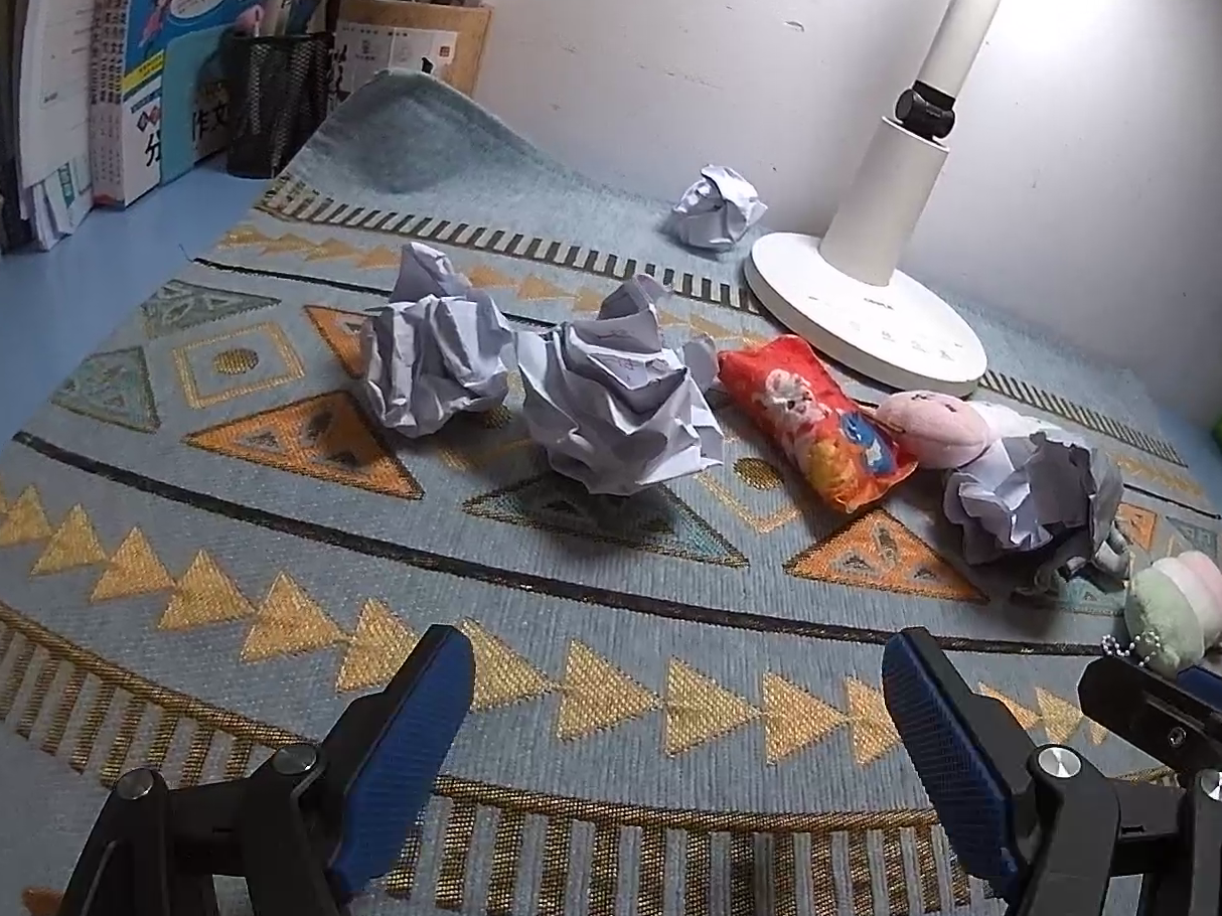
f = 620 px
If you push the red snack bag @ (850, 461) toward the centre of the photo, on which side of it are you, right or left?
right
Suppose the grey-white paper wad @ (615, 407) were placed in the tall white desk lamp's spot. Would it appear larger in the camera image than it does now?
no
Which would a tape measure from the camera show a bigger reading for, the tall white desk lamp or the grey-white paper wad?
the tall white desk lamp
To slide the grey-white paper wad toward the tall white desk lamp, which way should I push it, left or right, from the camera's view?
right
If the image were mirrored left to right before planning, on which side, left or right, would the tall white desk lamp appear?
left
